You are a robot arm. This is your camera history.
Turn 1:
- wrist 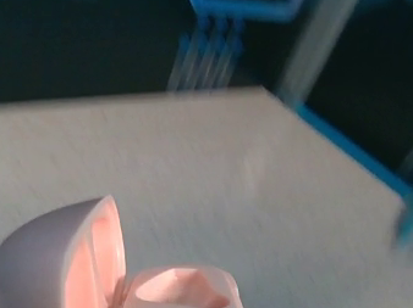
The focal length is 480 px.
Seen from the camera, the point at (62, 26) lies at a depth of 56.5 centimeters.
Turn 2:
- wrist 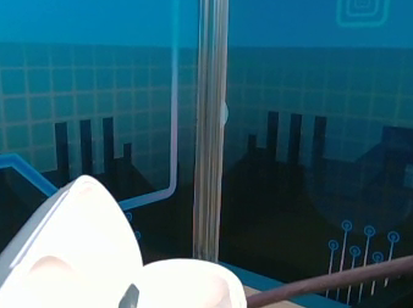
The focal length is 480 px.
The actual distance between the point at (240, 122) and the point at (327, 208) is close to 21.8 centimeters.
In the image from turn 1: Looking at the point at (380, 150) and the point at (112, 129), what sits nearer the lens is the point at (112, 129).
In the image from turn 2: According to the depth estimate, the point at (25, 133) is 62.0 centimeters from the camera.
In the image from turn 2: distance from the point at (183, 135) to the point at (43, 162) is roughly 29.5 centimeters
